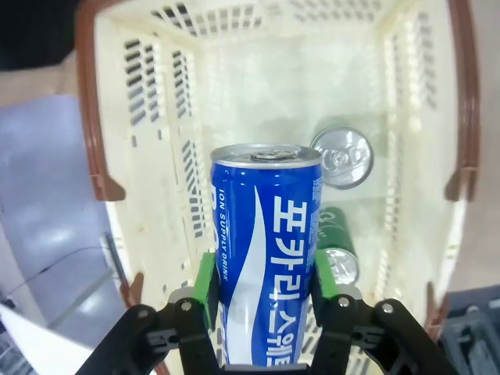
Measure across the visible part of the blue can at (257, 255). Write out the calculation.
True size ≈ 4.3 cm
Edge pixels: (216, 255), (314, 255)
Apparent size = 314 − 216 = 98 px
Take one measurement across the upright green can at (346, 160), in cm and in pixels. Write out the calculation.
True size ≈ 4.8 cm
Edge pixels: (335, 128), (355, 186)
Apparent size = √((355 − 335)² + (186 − 128)²) = 61 px
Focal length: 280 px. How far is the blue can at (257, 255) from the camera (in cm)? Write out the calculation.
Distance from the camera = focal length × true size / apparent size = 280 × 4.3 / 98 = 12.3 cm
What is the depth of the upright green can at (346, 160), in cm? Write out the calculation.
Distance from the camera = focal length × true size / apparent size = 280 × 4.8 / 61 = 22.0 cm
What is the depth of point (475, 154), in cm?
12.0
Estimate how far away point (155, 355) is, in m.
0.09
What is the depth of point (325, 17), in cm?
23.6
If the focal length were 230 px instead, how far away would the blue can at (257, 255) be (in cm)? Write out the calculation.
Distance from the camera = focal length × true size / apparent size = 230 × 4.3 / 98 = 10.1 cm
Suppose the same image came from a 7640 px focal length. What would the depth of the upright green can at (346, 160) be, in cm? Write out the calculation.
Distance from the camera = focal length × true size / apparent size = 7640 × 4.8 / 61 = 601.2 cm
